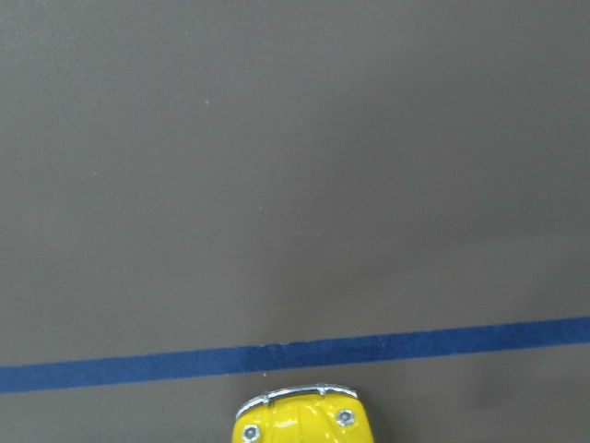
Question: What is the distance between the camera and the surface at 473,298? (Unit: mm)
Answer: Around 160 mm

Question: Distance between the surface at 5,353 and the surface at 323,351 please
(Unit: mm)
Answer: Around 117 mm

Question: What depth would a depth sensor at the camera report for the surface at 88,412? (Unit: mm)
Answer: Around 159 mm

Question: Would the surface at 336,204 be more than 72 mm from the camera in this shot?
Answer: Yes

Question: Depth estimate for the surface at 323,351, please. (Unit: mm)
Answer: Around 160 mm

